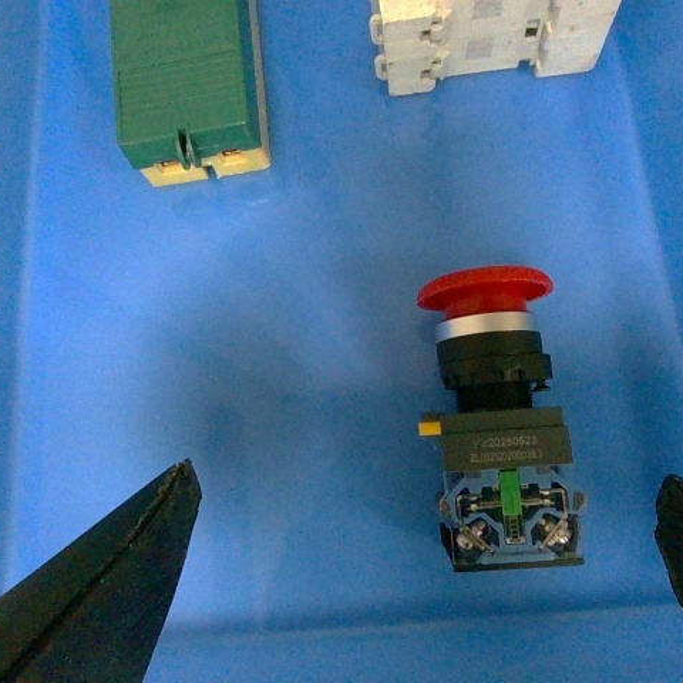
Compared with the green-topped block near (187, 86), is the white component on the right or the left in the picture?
right
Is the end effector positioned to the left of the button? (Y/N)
Y.
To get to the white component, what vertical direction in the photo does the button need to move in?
up
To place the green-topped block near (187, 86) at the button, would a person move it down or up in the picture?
down
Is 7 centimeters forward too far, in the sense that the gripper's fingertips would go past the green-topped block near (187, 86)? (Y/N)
N.
